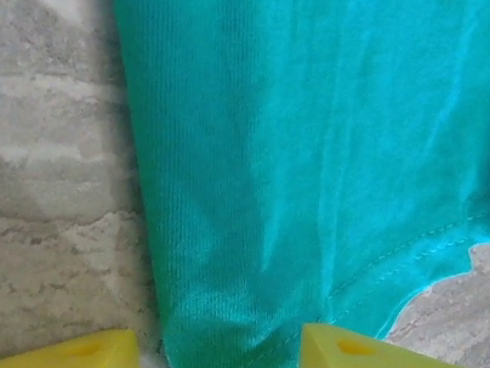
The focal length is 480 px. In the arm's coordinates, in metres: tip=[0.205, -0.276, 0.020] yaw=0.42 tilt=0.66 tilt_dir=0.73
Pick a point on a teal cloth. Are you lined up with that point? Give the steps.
Teal cloth: pixel (355, 55)
Going straight down, the gripper lands at: (216, 350)
Error right in the picture ≈ 0.037 m
Error up in the picture ≈ 0.056 m
Picture right, in the arm's axes = (cos(yaw), sin(yaw)) = (cos(0.42), sin(0.42)) = (0.913, 0.408)
Picture up, in the arm's axes = (-sin(yaw), cos(yaw)) = (-0.408, 0.913)
Move = error right × picture right + error up × picture up = 0.037 × (0.913, 0.408) + 0.056 × (-0.408, 0.913) = (0.011, 0.066) m
Target = tip + move = (0.205, -0.276) + (0.011, 0.066) = (0.216, -0.210) m
Length of the move = √(0.011² + 0.066²) = 0.067 m
Lined up (within 0.02 m)? 0.067 ≥ 0.02, so no
